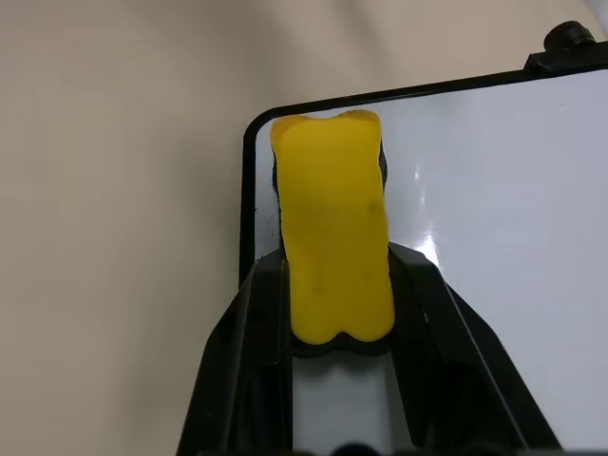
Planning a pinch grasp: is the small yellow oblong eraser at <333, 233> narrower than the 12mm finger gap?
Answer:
No
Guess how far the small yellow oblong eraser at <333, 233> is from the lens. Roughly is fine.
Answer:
About 92mm.
